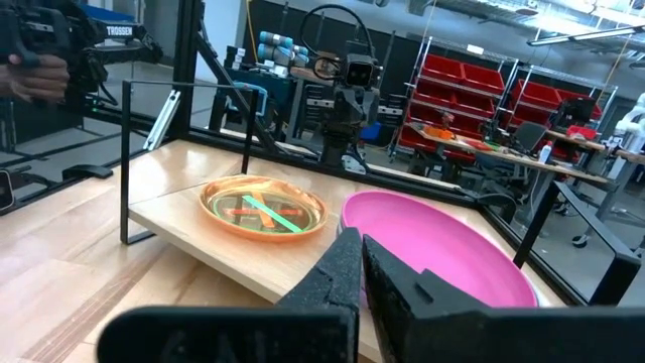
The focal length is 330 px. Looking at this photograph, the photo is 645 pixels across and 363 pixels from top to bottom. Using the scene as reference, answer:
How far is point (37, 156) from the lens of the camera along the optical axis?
2262 mm

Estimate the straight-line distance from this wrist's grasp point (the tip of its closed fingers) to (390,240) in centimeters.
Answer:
27.6

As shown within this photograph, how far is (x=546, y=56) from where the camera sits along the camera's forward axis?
3.899 m

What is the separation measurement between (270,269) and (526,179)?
3.714 metres

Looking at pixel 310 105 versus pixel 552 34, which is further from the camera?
pixel 552 34

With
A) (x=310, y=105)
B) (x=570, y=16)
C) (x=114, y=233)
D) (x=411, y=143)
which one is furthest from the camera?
(x=570, y=16)

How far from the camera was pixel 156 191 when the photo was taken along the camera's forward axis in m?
0.491

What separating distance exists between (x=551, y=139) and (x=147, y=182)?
12.829 ft

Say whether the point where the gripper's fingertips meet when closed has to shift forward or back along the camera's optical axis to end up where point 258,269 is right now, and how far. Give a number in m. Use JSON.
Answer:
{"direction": "forward", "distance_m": 0.197}

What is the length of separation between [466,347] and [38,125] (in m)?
3.374

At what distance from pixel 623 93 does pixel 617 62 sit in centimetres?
36.6

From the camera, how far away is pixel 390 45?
11.677 ft

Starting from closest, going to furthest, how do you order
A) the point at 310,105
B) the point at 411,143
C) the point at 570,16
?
the point at 310,105, the point at 411,143, the point at 570,16

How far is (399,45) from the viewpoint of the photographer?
3.604m

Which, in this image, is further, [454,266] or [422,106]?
[422,106]

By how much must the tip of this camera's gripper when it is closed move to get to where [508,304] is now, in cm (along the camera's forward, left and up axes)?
(19.4, -16.1, -9.4)

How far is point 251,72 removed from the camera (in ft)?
7.656

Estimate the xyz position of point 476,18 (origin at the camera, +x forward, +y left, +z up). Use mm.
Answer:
(3866, -1808, 1943)

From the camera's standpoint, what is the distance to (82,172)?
483 millimetres

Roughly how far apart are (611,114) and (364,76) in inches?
178.58

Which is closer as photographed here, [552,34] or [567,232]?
[567,232]

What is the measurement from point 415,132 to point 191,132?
2.848 meters

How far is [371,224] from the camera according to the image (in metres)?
0.374

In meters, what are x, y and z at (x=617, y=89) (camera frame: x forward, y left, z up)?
(3.753, -3.383, 1.076)

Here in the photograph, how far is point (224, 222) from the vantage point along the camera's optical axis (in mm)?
342

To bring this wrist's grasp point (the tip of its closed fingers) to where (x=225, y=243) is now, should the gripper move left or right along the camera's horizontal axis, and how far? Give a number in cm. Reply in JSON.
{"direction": "left", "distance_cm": 10.9}

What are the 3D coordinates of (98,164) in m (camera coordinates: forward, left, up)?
(0.520, 0.359, 0.028)
